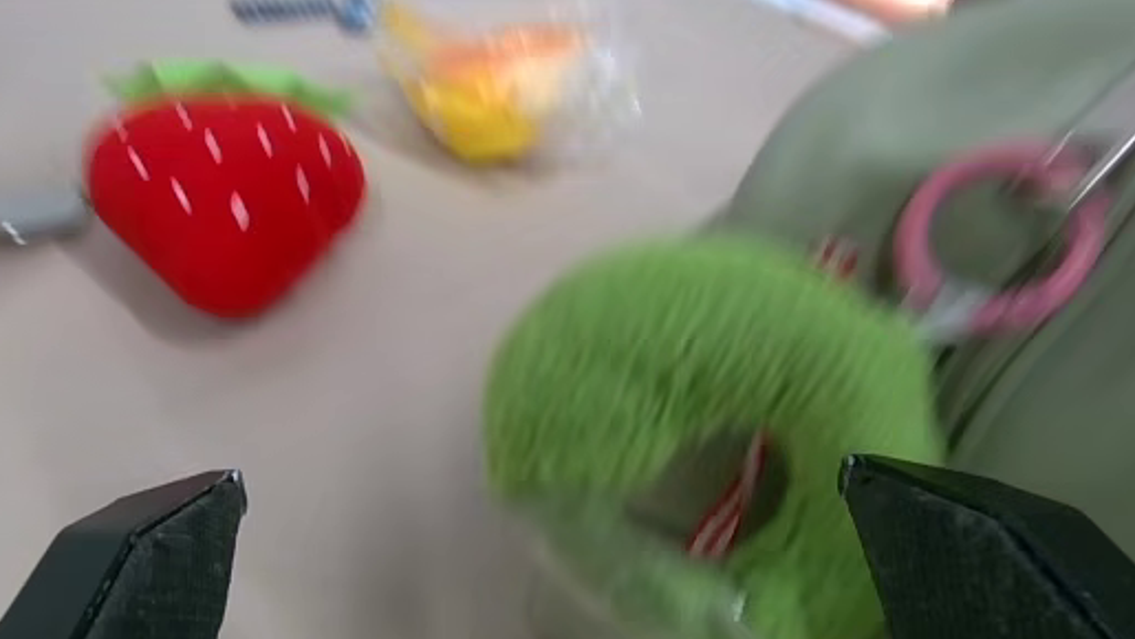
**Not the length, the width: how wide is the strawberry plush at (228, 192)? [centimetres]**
7.2 cm.

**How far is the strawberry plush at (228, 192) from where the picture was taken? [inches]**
10.1 in.

